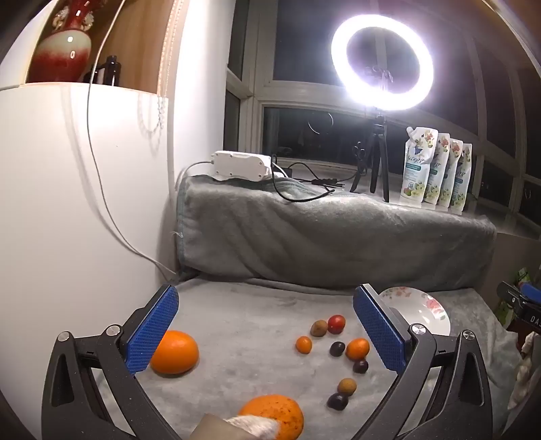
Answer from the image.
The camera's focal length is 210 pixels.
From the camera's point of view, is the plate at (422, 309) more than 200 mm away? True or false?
true
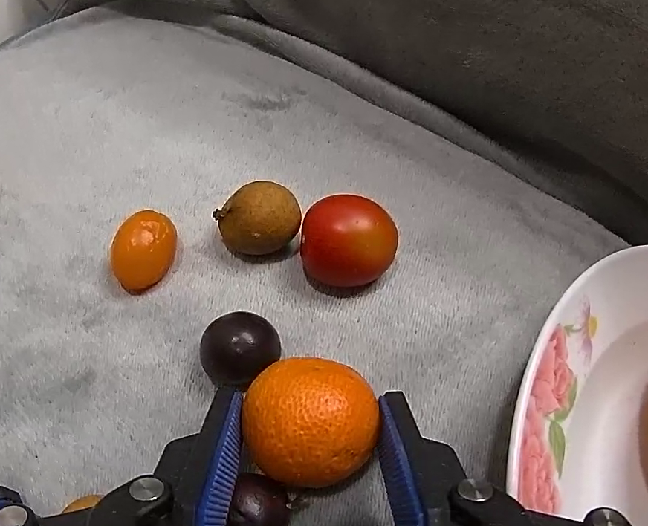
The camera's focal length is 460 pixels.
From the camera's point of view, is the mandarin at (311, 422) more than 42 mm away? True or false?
true
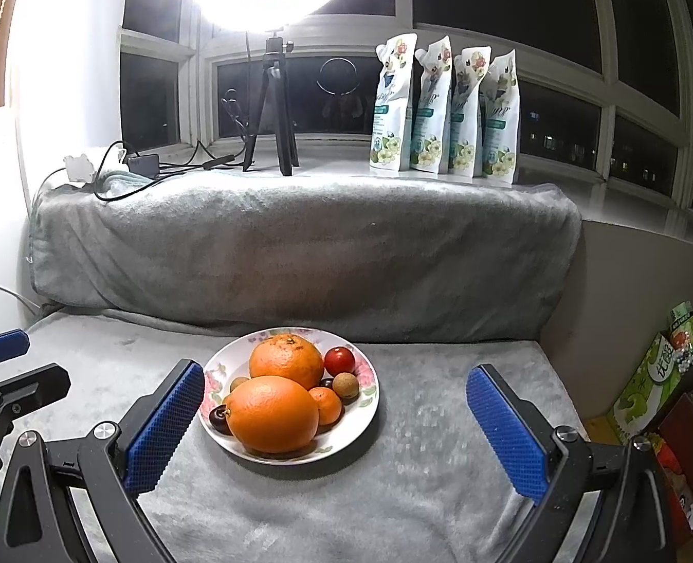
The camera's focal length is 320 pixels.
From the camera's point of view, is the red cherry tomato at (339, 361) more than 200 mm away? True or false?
true
